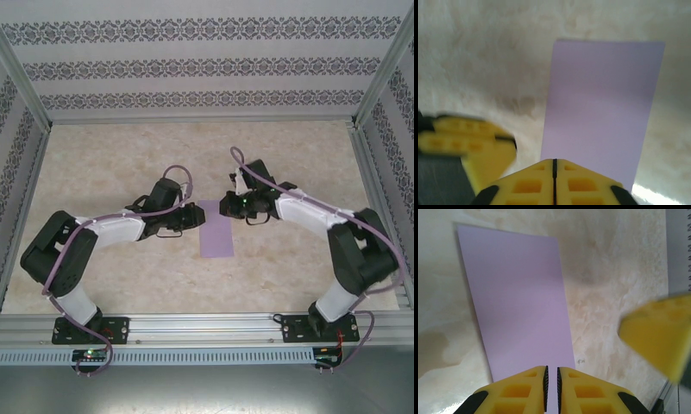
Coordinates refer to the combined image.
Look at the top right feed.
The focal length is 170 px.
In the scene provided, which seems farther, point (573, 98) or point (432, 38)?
point (432, 38)

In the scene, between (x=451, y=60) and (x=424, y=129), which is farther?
(x=451, y=60)

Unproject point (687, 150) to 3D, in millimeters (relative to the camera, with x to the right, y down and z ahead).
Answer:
(96, 33, 120)

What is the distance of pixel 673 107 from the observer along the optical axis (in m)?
0.12

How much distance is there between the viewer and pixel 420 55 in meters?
0.39

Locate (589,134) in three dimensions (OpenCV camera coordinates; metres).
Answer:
(0.034, 0.029, 0.163)

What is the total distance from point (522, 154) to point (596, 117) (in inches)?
4.42

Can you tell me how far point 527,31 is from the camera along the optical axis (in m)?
0.20

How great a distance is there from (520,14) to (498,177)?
180mm

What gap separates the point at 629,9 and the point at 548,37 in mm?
81

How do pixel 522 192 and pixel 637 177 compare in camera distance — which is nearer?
pixel 522 192

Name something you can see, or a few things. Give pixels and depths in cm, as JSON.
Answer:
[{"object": "paper", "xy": [601, 103], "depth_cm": 15.4}]

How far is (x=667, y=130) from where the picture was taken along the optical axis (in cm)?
12.6

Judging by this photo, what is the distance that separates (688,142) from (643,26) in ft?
0.30

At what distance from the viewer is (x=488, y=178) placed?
0.11m

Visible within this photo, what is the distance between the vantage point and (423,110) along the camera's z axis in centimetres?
39.8

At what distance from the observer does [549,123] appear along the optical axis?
0.19 metres

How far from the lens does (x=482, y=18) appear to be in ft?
0.80
